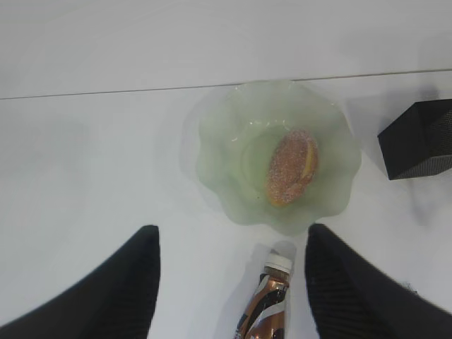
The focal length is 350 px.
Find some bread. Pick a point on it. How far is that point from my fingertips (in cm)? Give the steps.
Where the fingertips would meet: at (233, 249), depth ≈ 12.0 cm
Bread: at (292, 167), depth ≈ 44.7 cm
Forward = object depth - fingertip depth = 44.7 - 12.0 = 32.7 cm
Right of the fingertips ≈ 8.3 cm
Down from the fingertips ≈ -1.9 cm
Distance = √(forward² + right² + down²) = √(32.7² + 8.3² + (-1.9)²) = 33.8 cm
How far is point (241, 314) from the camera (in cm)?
44.9
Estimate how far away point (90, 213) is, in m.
0.487
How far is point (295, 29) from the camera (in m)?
0.591
